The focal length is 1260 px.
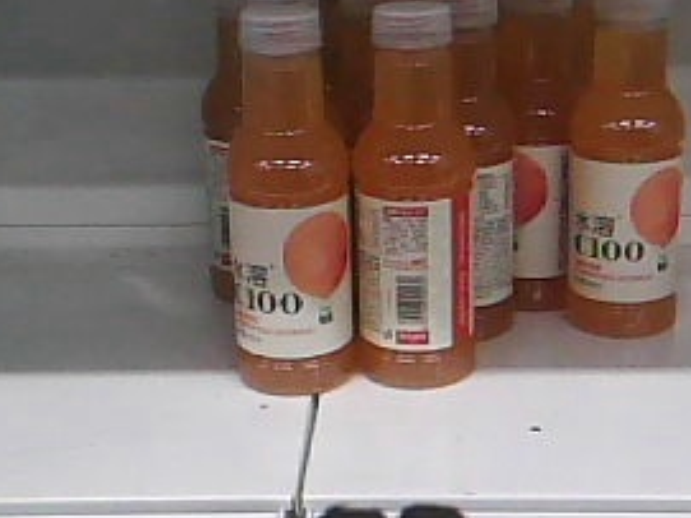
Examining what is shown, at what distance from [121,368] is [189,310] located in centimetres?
8.5

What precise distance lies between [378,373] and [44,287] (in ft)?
0.86

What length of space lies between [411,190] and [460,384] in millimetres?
112

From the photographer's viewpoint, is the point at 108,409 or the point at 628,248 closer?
the point at 108,409

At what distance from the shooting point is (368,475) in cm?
58.6

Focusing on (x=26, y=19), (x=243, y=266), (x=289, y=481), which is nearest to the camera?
(x=289, y=481)

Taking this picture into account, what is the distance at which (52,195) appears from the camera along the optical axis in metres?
0.88

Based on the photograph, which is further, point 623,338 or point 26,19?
point 26,19

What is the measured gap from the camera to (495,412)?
2.099ft

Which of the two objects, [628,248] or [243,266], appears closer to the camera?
[243,266]

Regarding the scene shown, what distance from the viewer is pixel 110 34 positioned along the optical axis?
0.85 m

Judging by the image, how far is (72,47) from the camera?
851mm

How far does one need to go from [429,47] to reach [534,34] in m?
0.12

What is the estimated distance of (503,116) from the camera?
68.8cm

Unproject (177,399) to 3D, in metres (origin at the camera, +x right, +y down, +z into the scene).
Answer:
(-0.088, 0.074, 0.664)

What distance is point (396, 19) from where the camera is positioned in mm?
620

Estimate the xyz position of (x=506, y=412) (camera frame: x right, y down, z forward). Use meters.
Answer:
(0.082, 0.079, 0.639)

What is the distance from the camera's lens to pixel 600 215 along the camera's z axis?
70.1cm

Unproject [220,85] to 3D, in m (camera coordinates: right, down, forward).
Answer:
(-0.074, -0.102, 0.750)

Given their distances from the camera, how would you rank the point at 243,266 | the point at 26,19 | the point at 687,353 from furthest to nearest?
the point at 26,19, the point at 687,353, the point at 243,266

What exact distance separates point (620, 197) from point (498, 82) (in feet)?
0.32

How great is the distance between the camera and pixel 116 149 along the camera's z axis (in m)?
0.87

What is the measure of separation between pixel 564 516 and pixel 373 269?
0.17 m
